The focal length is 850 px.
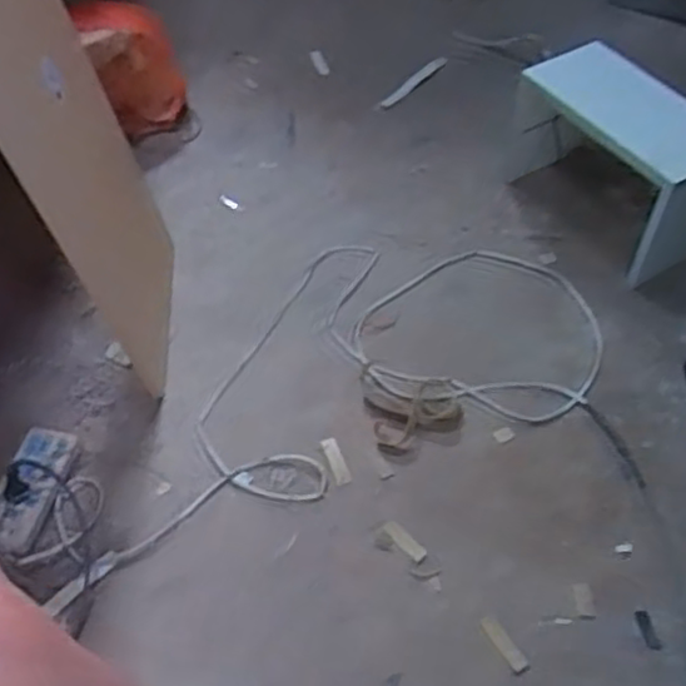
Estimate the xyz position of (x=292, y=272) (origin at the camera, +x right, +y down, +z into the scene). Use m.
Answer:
(-0.091, -0.127, 1.550)

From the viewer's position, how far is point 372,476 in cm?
126.4

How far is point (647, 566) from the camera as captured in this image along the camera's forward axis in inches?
45.66

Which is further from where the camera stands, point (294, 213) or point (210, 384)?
point (294, 213)

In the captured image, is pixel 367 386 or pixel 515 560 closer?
pixel 515 560

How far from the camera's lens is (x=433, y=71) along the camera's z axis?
1818 millimetres

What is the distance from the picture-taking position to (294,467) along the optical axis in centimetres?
127.6

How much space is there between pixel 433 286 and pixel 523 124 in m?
0.401

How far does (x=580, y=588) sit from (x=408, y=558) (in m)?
0.238

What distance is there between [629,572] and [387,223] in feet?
2.570

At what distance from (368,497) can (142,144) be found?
95.0 centimetres

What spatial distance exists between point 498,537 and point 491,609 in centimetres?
10.8

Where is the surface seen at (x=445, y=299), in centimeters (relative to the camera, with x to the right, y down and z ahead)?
(18.0, -7.6, 150.5)

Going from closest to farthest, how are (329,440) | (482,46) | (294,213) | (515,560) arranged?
1. (515,560)
2. (329,440)
3. (294,213)
4. (482,46)

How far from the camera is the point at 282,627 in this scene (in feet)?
3.754

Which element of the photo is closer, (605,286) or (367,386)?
(367,386)

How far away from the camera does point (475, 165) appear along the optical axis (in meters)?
1.714

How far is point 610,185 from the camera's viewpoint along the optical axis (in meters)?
1.665

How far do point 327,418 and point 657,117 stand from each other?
777mm

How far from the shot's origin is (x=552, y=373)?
1.359m

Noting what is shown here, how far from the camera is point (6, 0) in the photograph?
1068 mm

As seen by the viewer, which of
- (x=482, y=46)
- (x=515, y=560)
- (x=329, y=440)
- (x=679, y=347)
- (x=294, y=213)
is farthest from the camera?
(x=482, y=46)

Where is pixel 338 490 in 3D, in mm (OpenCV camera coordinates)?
(-7, 218, 1250)
